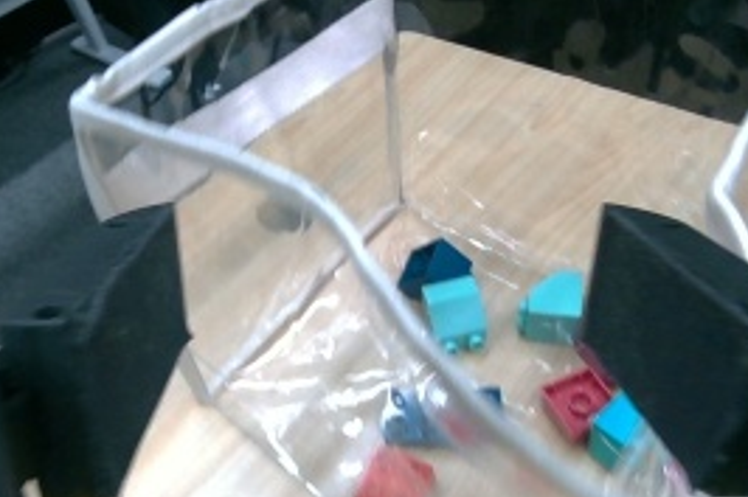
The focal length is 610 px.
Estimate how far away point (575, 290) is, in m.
0.35
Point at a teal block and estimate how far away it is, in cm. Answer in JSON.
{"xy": [456, 315], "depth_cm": 35.4}
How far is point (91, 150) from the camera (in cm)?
22.0
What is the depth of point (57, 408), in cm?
7.2
